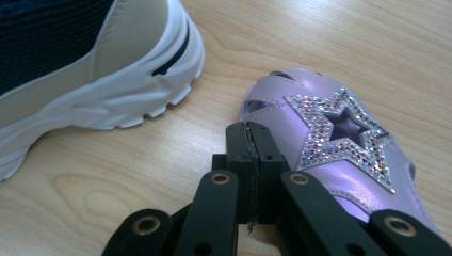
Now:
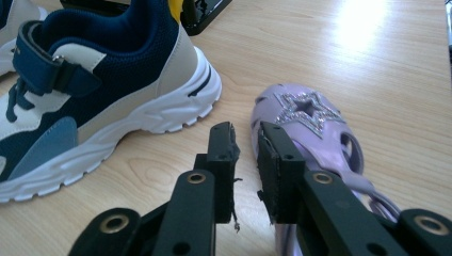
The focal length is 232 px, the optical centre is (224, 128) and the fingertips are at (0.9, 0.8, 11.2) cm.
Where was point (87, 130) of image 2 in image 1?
out of view
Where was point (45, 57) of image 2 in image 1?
out of view
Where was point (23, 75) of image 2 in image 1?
out of view
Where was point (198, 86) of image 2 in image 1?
[170, 58]
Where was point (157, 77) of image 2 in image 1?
[91, 46]
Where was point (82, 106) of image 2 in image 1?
out of view
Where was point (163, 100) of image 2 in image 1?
[108, 85]
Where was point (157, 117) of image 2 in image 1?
[98, 111]
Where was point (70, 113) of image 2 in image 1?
out of view
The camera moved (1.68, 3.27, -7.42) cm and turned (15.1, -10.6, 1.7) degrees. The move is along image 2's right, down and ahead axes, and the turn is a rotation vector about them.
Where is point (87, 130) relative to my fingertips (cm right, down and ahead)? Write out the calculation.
Same point in image 1: out of view, so can't triangulate
Estimated depth ~ 17.2 cm
Right of the camera = (x - centre x) * depth / focal length = (87 - 224) * 17.2 / 232 = -10.2 cm
Down from the camera = (y - centre y) * depth / focal length = (130 - 128) * 17.2 / 232 = 0.1 cm
Offset = (right, down, depth) - fingertips = (-10.2, 0.1, 17.2) - (0.9, 0.8, 11.2) = (-11.1, -0.7, 6.0) cm
Between the fingers? no
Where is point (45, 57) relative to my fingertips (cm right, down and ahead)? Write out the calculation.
Same point in image 1: out of view, so can't triangulate
Estimated depth ~ 13.2 cm
Right of the camera = (x - centre x) * depth / focal length = (45 - 224) * 13.2 / 232 = -10.2 cm
Down from the camera = (y - centre y) * depth / focal length = (57 - 128) * 13.2 / 232 = -4.0 cm
Offset = (right, down, depth) - fingertips = (-10.2, -4.0, 13.2) - (0.9, 0.8, 11.2) = (-11.1, -4.8, 2.0) cm
Between the fingers? no
